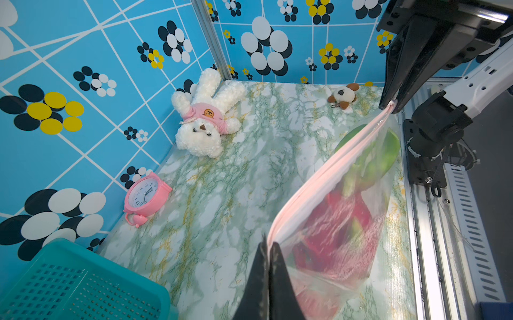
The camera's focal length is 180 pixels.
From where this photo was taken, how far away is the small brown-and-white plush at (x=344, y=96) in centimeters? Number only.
60.8
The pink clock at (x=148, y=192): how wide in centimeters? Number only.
14.5
